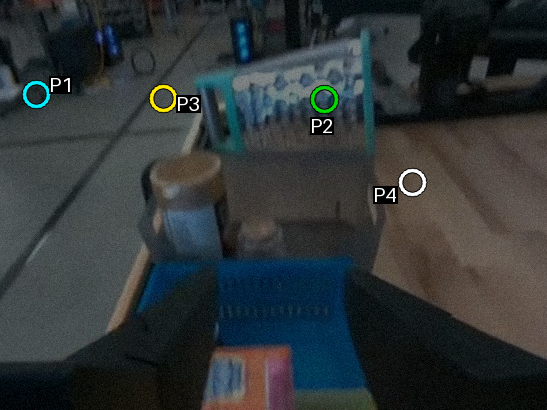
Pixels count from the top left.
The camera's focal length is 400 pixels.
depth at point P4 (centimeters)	49.0
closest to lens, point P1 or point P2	point P2
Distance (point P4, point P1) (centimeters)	416.0
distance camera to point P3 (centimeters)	354.7
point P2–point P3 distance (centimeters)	333.9
